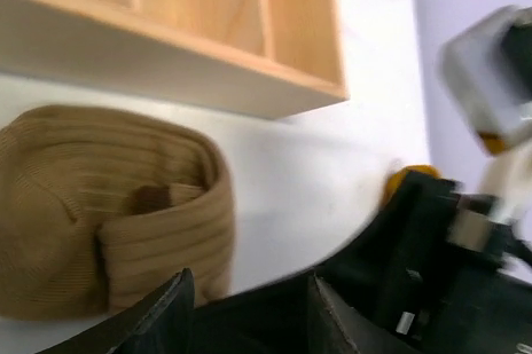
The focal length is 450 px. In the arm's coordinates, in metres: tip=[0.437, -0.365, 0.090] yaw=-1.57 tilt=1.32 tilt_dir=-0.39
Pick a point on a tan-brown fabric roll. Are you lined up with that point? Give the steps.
Tan-brown fabric roll: pixel (96, 201)
Spot straight below the gripper: (113, 294)
Error right in the picture ≈ -0.027 m
Error up in the picture ≈ 0.030 m
Picture right, in the arm's axes = (cos(yaw), sin(yaw)) = (cos(-1.57), sin(-1.57)) = (0.001, -1.000)
Picture up, in the arm's axes = (-sin(yaw), cos(yaw)) = (1.000, 0.001)
Move = error right × picture right + error up × picture up = -0.027 × (0.001, -1.000) + 0.030 × (1.000, 0.001) = (0.030, 0.027) m
Target = tip + move = (0.437, -0.365) + (0.030, 0.027) = (0.467, -0.338) m
Length of the move = √(0.030² + 0.027²) = 0.040 m
Lined up (within 0.02 m)? 0.040 ≥ 0.02, so no
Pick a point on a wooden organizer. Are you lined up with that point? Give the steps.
Wooden organizer: pixel (220, 31)
Spot straight below the gripper: (113, 294)
Error right in the picture ≈ 0.024 m
Error up in the picture ≈ 0.129 m
Picture right, in the arm's axes = (cos(yaw), sin(yaw)) = (cos(-1.57), sin(-1.57)) = (0.001, -1.000)
Picture up, in the arm's axes = (-sin(yaw), cos(yaw)) = (1.000, 0.001)
Move = error right × picture right + error up × picture up = 0.024 × (0.001, -1.000) + 0.129 × (1.000, 0.001) = (0.129, -0.024) m
Target = tip + move = (0.437, -0.365) + (0.129, -0.024) = (0.566, -0.389) m
Length of the move = √(0.129² + (-0.024)²) = 0.131 m
Lined up (within 0.02 m)? 0.131 ≥ 0.02, so no
